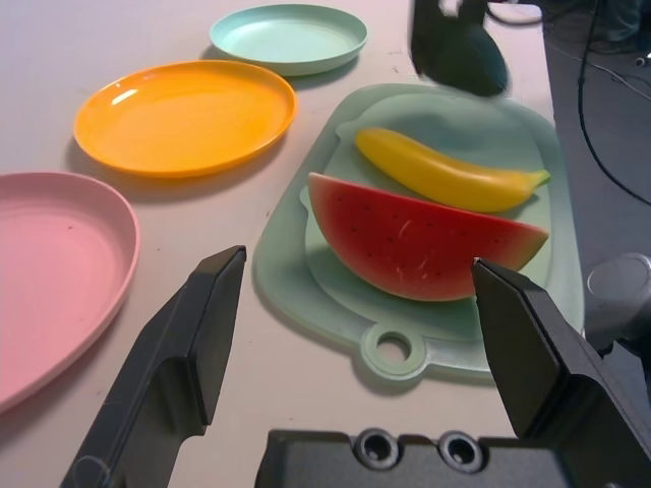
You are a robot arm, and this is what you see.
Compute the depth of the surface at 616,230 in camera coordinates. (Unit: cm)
141.5 centimetres.
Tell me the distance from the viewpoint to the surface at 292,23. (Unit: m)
0.569 metres.
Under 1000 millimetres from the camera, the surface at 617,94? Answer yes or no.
No.
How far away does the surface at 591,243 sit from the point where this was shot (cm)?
137.7 centimetres.
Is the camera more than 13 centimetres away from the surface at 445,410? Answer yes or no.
Yes.
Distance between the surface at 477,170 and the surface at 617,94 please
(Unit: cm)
240.5 centimetres.
